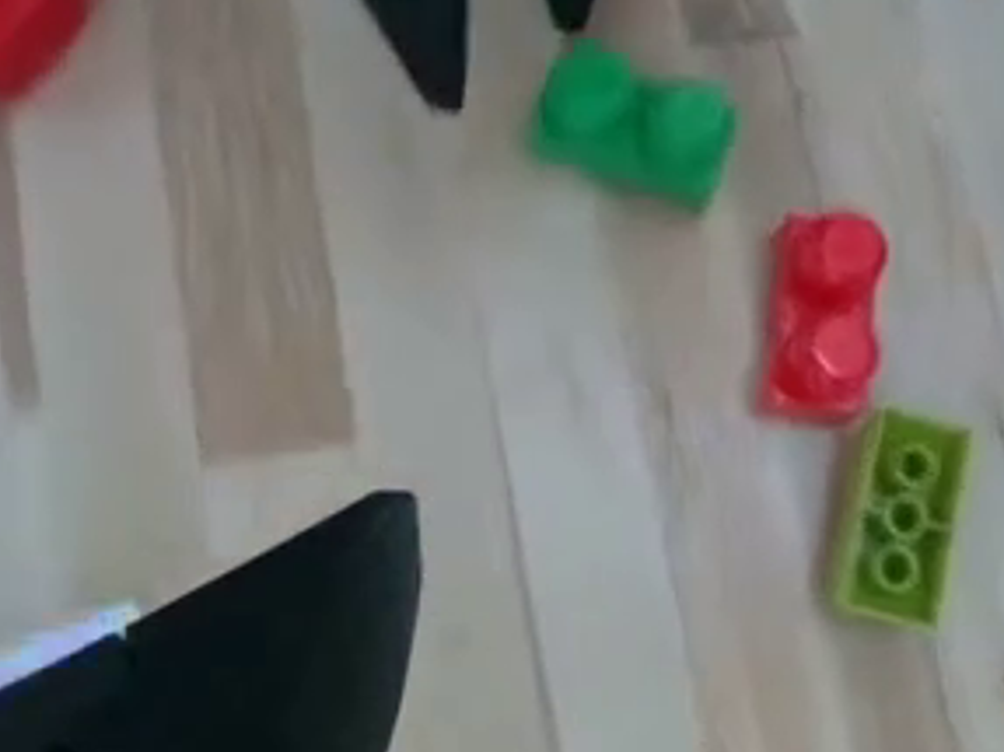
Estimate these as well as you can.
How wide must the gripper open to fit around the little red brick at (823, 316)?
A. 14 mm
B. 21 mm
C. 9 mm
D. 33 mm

D

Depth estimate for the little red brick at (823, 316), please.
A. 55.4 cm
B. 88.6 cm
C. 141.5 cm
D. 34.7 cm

D

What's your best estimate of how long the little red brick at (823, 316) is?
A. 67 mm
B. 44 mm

A

